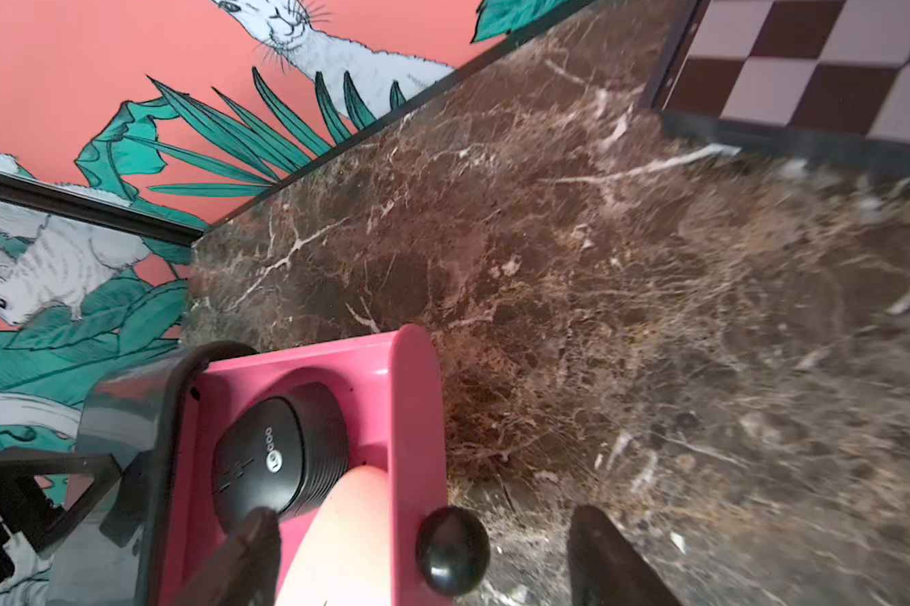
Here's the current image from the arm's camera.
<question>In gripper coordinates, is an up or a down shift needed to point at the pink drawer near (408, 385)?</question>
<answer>down</answer>
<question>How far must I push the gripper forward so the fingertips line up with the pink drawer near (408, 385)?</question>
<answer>about 10 cm</answer>
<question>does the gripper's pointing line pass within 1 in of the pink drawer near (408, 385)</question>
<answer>no</answer>
